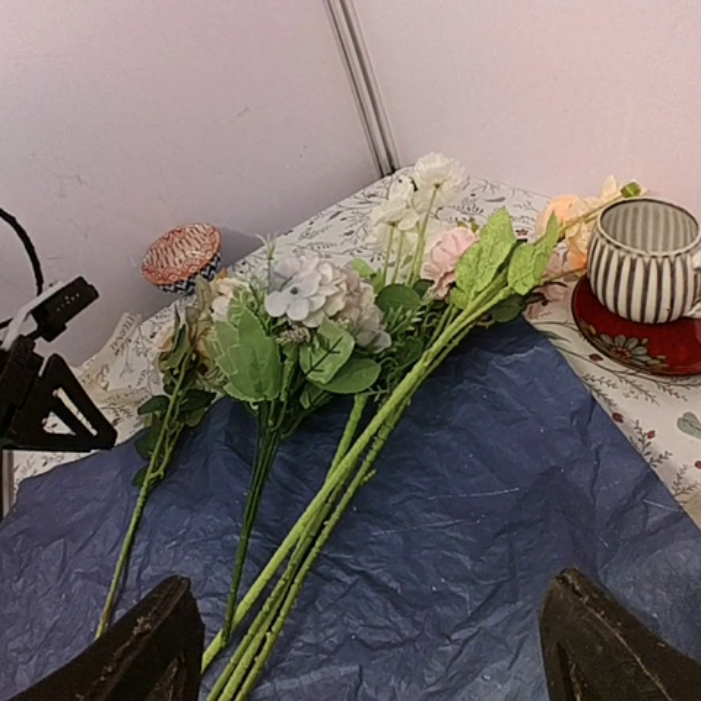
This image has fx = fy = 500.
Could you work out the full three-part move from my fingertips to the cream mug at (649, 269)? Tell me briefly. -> Estimate: 0.203 metres right, 0.005 metres up and 0.243 metres forward.
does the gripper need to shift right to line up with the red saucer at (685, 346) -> Yes
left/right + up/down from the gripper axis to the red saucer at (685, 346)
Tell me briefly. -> Go 0.246 metres right and 0.051 metres down.
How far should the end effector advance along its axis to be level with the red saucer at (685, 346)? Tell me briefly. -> The red saucer at (685, 346) is 0.233 metres ahead.
